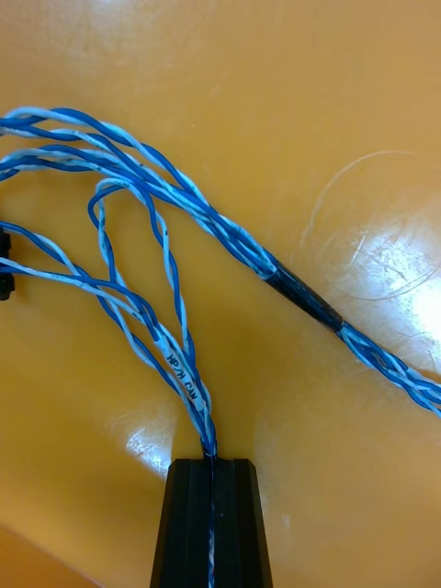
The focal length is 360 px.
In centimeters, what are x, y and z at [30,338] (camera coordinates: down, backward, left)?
(1.1, -8.7, 4.4)

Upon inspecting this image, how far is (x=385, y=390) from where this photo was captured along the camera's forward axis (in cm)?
9.1

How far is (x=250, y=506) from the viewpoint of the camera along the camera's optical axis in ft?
0.28

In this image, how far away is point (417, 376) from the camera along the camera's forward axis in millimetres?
86

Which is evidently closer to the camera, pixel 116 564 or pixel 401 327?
pixel 401 327

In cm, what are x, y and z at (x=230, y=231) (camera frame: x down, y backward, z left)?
(-1.3, -7.5, -0.4)

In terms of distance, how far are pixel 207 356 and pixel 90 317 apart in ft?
0.10

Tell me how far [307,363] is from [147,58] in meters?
0.07

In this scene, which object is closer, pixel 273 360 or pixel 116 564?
pixel 273 360

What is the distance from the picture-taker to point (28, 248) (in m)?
0.08

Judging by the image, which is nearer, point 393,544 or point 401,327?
point 401,327

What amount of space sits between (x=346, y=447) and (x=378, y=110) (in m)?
0.08

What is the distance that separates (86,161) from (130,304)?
0.104ft

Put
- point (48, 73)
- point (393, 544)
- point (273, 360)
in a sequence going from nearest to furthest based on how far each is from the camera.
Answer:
1. point (48, 73)
2. point (273, 360)
3. point (393, 544)

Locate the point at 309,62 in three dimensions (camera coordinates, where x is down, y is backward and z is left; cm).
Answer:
(-4.4, -6.8, -1.8)

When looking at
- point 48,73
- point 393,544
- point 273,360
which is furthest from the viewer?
point 393,544

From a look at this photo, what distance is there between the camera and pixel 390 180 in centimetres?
7.5

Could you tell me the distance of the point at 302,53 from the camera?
68mm

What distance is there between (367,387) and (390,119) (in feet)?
0.20

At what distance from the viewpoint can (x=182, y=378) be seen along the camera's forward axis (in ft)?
0.29

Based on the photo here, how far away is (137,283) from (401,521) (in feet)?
0.34

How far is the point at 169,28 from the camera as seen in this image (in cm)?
6.6

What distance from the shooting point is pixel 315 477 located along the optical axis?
10.1cm
